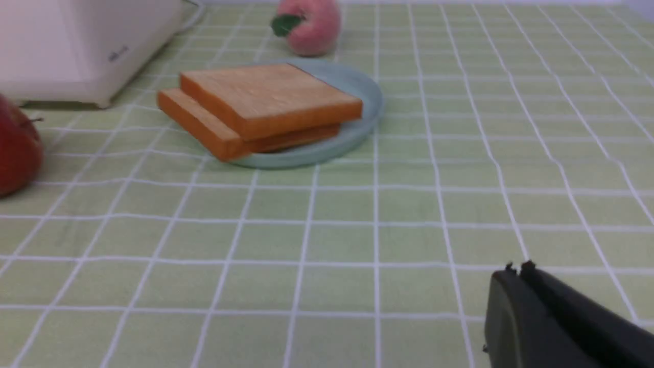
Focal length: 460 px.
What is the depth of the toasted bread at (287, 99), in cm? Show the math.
Actual span ≈ 12.4 cm
Edges: (204, 107), (349, 94)
Apparent span = sqrt((349 - 204)^2 + (107 - 94)^2) = 146 px
Distance from the camera = focal length * actual span / apparent span = 460 * 12.4 / 146 = 39.1 cm
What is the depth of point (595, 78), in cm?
49.8
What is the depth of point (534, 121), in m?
0.430
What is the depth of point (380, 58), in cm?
55.4
